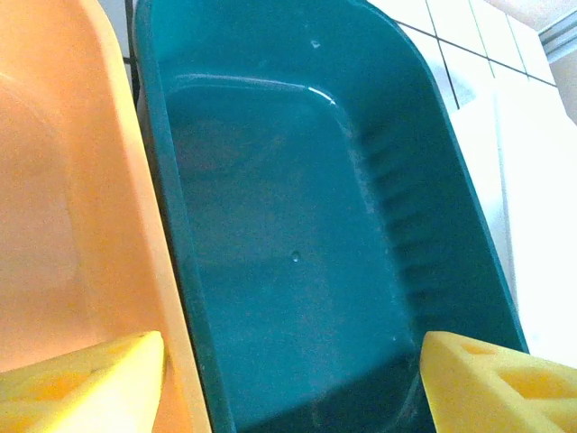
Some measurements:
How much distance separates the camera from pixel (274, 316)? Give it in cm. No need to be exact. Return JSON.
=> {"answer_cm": 18}
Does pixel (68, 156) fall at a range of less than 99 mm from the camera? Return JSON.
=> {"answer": false}
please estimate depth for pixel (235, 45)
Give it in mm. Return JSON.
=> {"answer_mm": 189}
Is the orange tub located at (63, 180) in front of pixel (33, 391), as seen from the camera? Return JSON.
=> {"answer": false}
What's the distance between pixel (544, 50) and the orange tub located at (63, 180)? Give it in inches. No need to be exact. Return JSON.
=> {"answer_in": 28}
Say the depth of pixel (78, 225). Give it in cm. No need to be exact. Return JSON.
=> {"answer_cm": 14}
